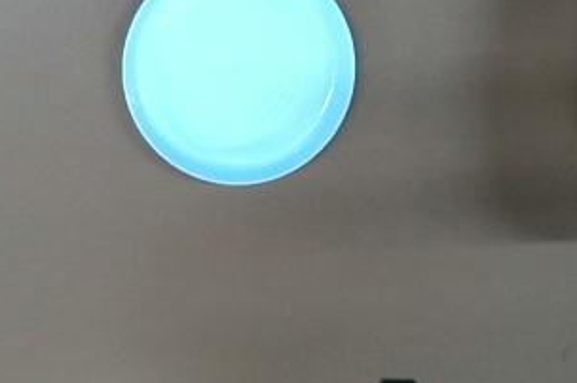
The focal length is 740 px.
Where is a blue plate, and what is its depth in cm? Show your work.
Position in the image: (236, 67)
Edge pixels: (124, 69), (353, 69)
Span in pixels = 353 − 124 = 229 px
Physical span ≈ 18.4 cm
Depth = focal length × physical span / span in pixels = 740 × 18.4 / 229 = 59.5 cm
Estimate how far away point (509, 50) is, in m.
0.608
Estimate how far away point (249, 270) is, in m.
0.635
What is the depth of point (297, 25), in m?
0.592
